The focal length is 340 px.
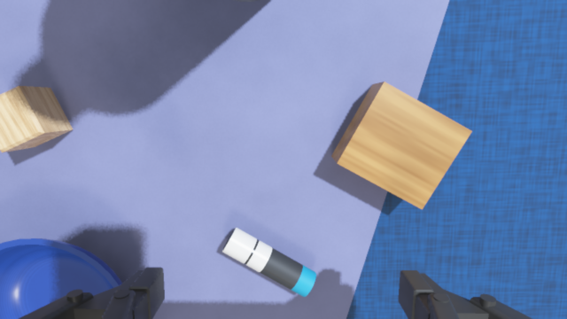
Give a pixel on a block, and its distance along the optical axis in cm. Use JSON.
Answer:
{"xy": [400, 143], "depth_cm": 15.4}

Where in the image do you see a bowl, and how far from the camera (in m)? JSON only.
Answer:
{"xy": [47, 274], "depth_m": 0.186}

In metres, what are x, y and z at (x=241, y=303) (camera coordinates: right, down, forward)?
(-0.024, 0.082, 0.192)

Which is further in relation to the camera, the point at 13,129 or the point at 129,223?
the point at 129,223

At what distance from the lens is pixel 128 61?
0.559ft

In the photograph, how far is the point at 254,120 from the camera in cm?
17.5

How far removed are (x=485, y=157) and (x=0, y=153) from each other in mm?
256

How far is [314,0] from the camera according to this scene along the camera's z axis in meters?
0.164

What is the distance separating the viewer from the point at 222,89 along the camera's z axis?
172mm

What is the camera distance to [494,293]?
189 millimetres

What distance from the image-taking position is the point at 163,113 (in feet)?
0.573

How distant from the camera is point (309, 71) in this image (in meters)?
0.170

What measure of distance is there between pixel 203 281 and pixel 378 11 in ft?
0.557

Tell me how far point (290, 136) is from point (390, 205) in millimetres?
66

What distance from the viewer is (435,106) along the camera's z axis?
0.566ft

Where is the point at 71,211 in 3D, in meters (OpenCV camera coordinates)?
(-0.116, 0.028, 0.184)

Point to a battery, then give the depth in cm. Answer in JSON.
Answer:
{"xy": [269, 262], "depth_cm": 17.3}

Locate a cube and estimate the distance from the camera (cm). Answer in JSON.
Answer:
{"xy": [30, 118], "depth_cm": 15.3}

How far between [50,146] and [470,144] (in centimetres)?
22.1
